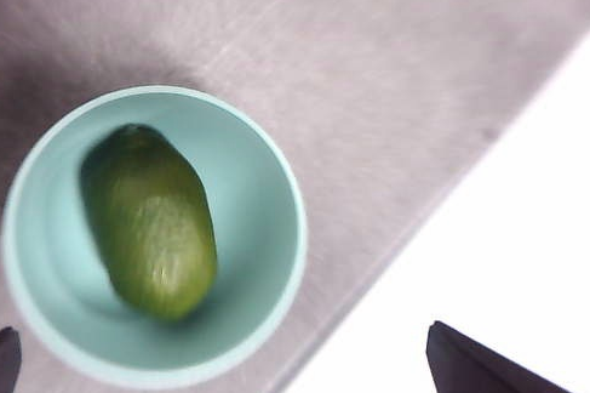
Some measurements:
Question: Does the bowl at x=36, y=279 lie closer than 17 cm to the tips of the claw? (Y/N)
Answer: Y.

